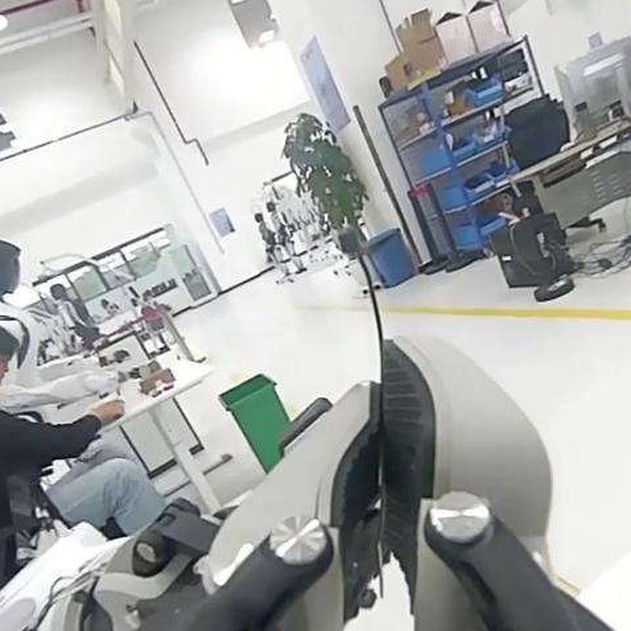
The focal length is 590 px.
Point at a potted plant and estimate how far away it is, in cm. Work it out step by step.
Position in the image: (322, 172)
Opposite edges: (291, 122), (361, 228)
Size in pixels = √((361 - 291)² + (228 - 122)²) = 127 px
Physical size ≈ 118.8 cm
Distance from the camera = focal length · physical size / size in pixels = 590 · 118.8 / 127 = 551.9 cm
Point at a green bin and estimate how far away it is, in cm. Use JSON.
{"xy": [252, 404], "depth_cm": 265.9}
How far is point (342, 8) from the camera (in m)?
4.802
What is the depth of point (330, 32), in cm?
478.8
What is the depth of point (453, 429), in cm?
9.8
